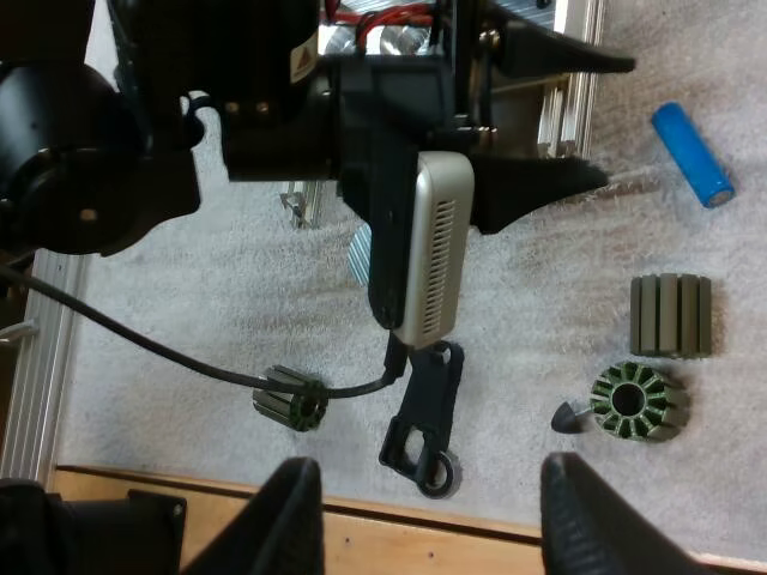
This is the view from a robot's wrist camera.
Trimming the picture strip by strip from its bottom, does the blue cylinder at pixel (710, 182) survive longer than the black bracket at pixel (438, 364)?
Yes
If the blue cylinder at pixel (710, 182) should be pushed toward the black bracket, do the fingers go on its right or left side in the camera image?
Right
Sweeping your eyes right to left across the picture, which one do you see second, the blue cylinder at pixel (710, 182) or the black bracket?
The black bracket
